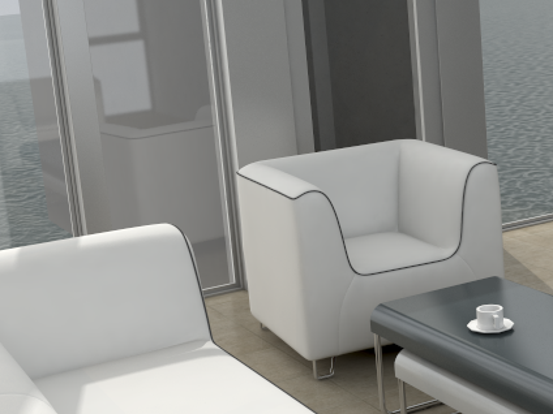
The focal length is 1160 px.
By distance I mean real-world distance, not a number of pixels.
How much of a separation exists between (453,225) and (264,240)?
71 centimetres

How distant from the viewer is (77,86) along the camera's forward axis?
483 centimetres

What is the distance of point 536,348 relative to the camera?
3168mm

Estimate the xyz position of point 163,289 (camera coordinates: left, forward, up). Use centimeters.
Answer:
(34, 354, -25)

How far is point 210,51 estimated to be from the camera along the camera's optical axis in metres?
5.18

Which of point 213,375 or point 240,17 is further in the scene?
point 240,17

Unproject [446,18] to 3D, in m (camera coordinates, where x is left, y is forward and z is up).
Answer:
(-0.82, 5.55, 0.91)

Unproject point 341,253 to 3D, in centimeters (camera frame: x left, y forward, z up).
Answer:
(-23, 408, -16)

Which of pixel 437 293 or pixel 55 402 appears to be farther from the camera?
pixel 437 293

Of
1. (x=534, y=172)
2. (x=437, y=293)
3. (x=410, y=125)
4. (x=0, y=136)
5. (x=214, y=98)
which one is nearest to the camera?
(x=437, y=293)

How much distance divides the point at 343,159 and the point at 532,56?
69.5 inches

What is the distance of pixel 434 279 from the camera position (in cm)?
423

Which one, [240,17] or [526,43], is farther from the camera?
[526,43]

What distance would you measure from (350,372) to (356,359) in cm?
14

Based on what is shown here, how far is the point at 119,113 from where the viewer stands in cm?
505

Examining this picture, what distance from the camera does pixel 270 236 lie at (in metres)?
4.28

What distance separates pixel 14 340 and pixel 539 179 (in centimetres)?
351

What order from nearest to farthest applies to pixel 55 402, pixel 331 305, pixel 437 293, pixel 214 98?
pixel 55 402
pixel 437 293
pixel 331 305
pixel 214 98

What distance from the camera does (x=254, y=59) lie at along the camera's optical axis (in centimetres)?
516

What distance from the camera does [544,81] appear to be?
599cm

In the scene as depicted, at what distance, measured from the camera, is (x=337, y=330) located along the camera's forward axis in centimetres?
412

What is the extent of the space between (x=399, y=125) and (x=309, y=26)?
681 mm

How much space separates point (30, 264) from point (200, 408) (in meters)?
0.77
